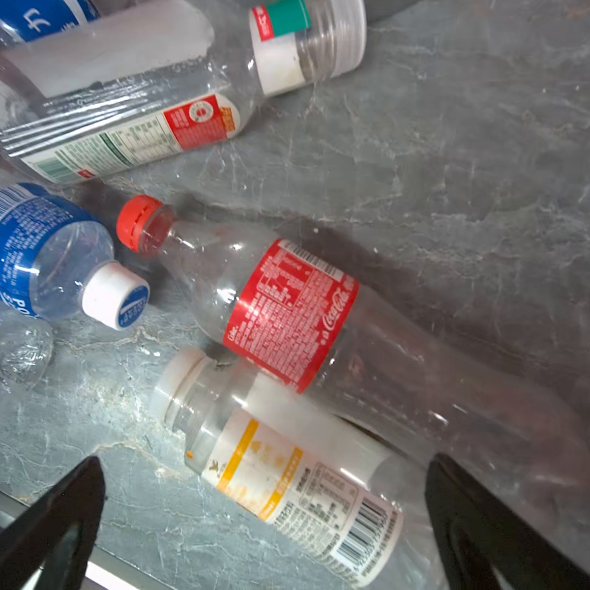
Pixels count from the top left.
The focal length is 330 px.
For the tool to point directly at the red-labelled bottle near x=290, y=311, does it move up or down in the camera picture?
Up.

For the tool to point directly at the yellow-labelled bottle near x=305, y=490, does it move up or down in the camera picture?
Down.

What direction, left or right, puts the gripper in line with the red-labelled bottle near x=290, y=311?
Right.

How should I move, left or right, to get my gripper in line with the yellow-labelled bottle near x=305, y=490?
Right.

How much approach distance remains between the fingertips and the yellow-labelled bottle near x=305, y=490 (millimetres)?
Approximately 28 millimeters.

